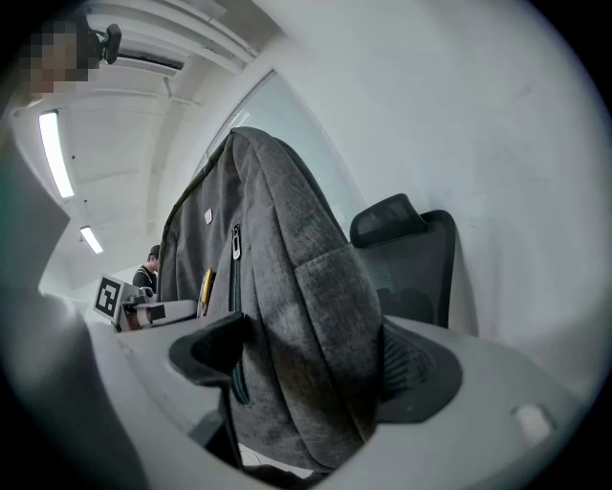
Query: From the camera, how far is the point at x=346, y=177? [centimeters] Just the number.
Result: 73.6
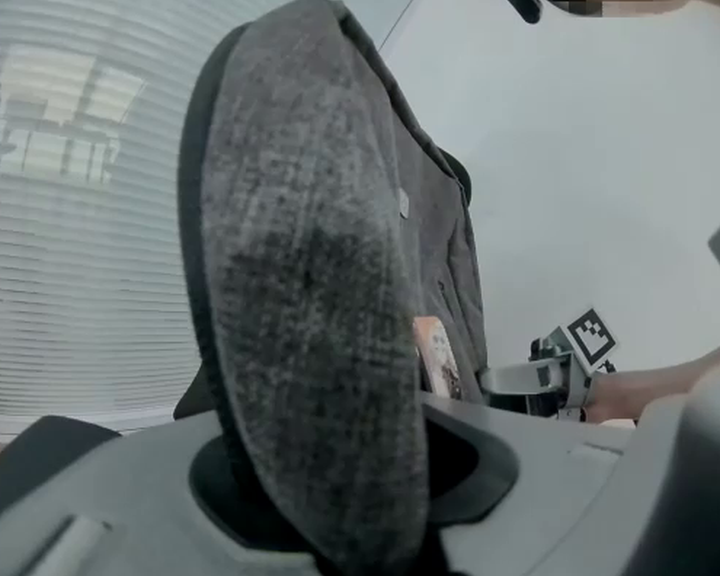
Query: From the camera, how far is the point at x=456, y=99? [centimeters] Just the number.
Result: 55.3
